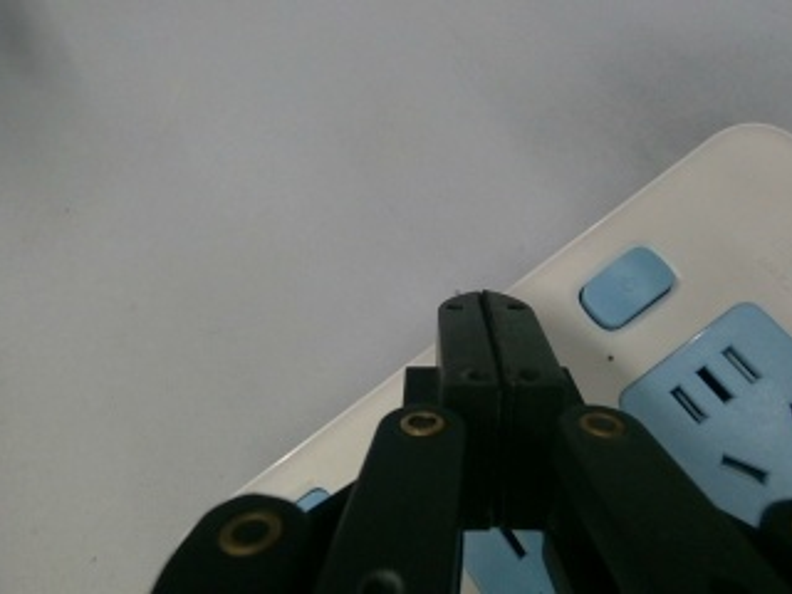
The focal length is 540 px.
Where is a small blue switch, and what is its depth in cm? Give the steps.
Position in the image: (632, 283)
Opposite edges: (591, 316), (660, 260)
Span in pixels = √((660 − 591)² + (316 − 260)²) = 89 px
Actual span ≈ 1.9 cm
Distance = focal length × actual span ÷ span in pixels = 540 × 1.9 ÷ 89 = 11.5 cm
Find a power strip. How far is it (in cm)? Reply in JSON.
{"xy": [736, 305], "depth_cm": 10.6}
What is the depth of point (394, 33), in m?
0.184
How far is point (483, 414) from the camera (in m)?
0.075
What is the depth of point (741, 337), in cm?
10.5
